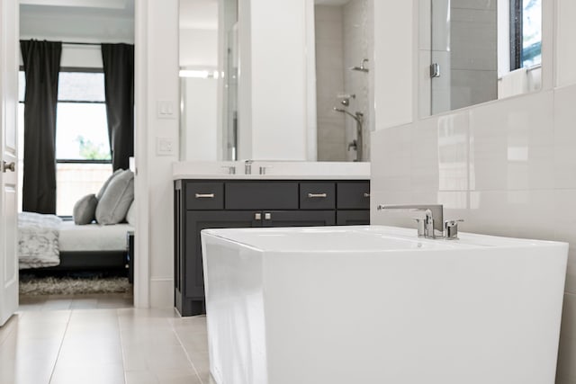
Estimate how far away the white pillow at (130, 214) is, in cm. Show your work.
Endpoints: (133, 199), (132, 226)
Actual span ≈ 22.0 cm
Span in pixels = √((133 − 132)² + (226 − 199)²) = 27 px
Focal length ≈ 720 px
Depth = focal length × actual span ÷ span in pixels = 720 × 22.0 ÷ 27 = 586.7 cm
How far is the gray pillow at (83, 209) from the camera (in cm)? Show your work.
Endpoints: (86, 195), (86, 225)
Actual span ≈ 25.1 cm
Span in pixels = 225 − 195 = 30 px
Depth = focal length × actual span ÷ span in pixels = 720 × 25.1 ÷ 30 = 602.4 cm
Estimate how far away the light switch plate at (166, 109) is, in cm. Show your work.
Endpoints: (156, 109), (177, 109)
Actual span ≈ 12.8 cm
Span in pixels = 177 − 156 = 21 px
Depth = focal length × actual span ÷ span in pixels = 720 × 12.8 ÷ 21 = 438.9 cm
